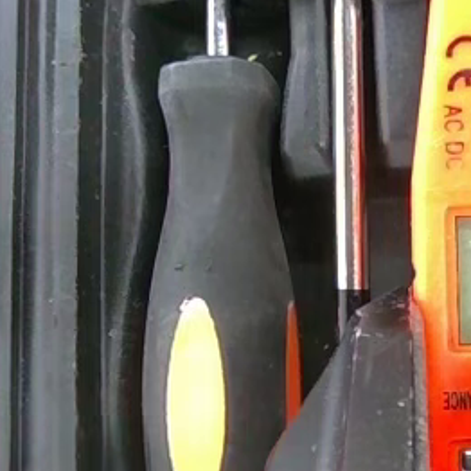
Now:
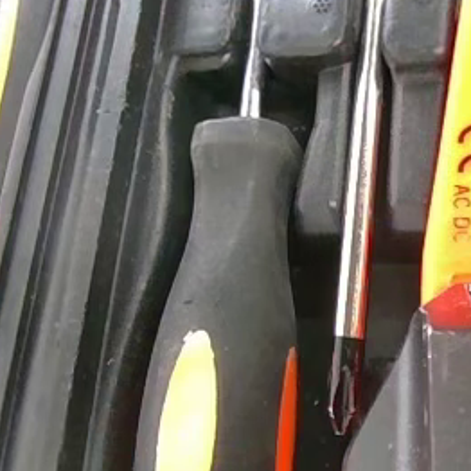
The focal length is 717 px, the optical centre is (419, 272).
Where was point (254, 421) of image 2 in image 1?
[265, 382]
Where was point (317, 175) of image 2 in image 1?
[300, 113]
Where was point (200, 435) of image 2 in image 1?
[213, 403]
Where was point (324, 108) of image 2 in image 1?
[300, 36]
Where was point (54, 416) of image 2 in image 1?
[64, 395]
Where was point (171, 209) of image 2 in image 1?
[150, 164]
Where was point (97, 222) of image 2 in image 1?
[74, 188]
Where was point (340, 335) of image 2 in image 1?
[343, 288]
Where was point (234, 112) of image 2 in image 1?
[201, 47]
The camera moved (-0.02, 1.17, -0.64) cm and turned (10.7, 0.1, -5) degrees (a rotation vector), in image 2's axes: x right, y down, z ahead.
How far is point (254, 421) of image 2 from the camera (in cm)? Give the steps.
Match in image 1: (265, 382)
Lens distortion: small
Corrected for the turn = (265, 382) rotated by (-10.7, -0.1, 5) degrees = (241, 510)
Parallax in y = 510 − 421 = 89 px
Pixels from centre = 510 − 272 = 238 px
Depth = (focal length × move down − pixels from centre × move ahead) ÷ parallax = (717 × 1.17 − 238 × (-0.64)) ÷ 89 = (838.89 − (-152.32)) ÷ 89 = 991.21 ÷ 89 = 11.1 cm
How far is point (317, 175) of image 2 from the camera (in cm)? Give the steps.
Match in image 1: (300, 113)
Lens distortion: small
Corrected for the turn = (300, 113) rotated by (-10.7, -0.1, 5) degrees = (310, 240)
Parallax in y = 240 − 175 = 65 px
Pixels from centre = 240 − 272 = -32 px
Depth = (focal length × move down − pixels from centre × move ahead) ÷ parallax = (717 × 1.17 − (-32) × (-0.64)) ÷ 65 = (838.89 − 20.48) ÷ 65 = 818.41 ÷ 65 = 12.6 cm
